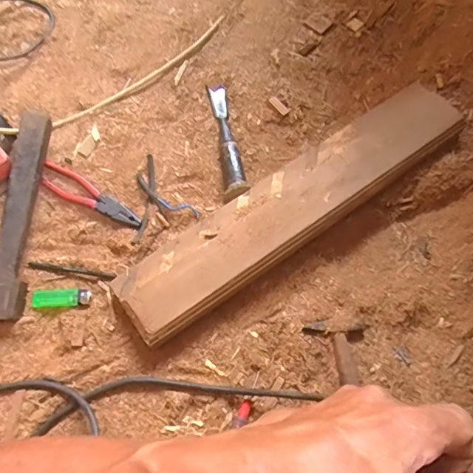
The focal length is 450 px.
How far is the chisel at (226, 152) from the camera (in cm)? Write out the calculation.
Edge pixels: (220, 87), (237, 197)
True span ≈ 18.5 cm
Span in the image = √((237 − 220)² + (197 − 87)²) = 111 px
Distance from the camera = focal length × true span ÷ span in the image = 450 × 18.5 ÷ 111 = 75.0 cm
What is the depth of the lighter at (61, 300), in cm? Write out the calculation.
Edge pixels: (31, 299), (91, 297)
True span ≈ 8.9 cm
Span in the image = √((91 − 31)² + (299 − 297)²) = 60 px
Distance from the camera = focal length × true span ÷ span in the image = 450 × 8.9 ÷ 60 = 66.8 cm
